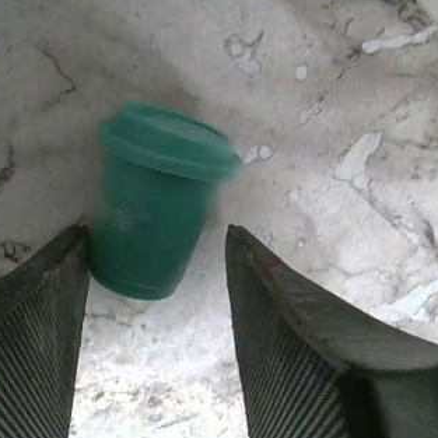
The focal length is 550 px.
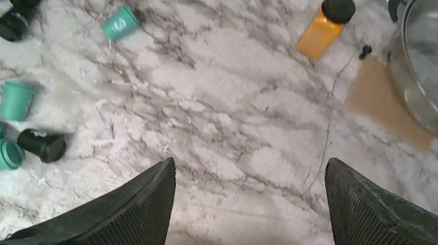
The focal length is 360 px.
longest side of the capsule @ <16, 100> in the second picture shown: 4.6 cm
